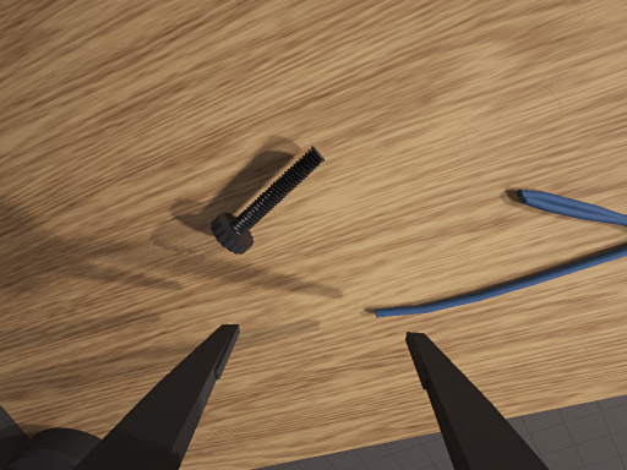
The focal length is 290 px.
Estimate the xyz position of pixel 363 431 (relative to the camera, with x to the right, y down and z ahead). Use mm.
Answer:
(36, 143, 213)

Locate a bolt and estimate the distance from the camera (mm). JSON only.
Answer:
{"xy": [238, 228], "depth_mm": 152}

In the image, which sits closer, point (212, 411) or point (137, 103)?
point (137, 103)

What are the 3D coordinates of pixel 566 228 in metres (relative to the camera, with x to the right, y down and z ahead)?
(0.136, -0.004, 0.157)

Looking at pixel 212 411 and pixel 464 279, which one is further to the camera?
pixel 212 411

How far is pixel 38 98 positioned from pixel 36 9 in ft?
0.133

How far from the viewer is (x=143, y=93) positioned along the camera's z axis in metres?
0.149

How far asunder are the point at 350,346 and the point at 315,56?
0.549 feet

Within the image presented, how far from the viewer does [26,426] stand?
0.235 m

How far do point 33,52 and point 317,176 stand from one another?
15.5 cm

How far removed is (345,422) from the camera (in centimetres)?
21.2

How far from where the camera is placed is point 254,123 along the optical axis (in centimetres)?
15.0

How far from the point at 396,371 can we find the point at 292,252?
10.7 centimetres

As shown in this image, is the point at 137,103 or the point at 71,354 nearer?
the point at 137,103

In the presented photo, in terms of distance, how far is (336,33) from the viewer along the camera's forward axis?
0.136m

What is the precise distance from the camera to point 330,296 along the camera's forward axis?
0.590 feet

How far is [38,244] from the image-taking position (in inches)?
7.13

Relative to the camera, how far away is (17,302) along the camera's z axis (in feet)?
0.644
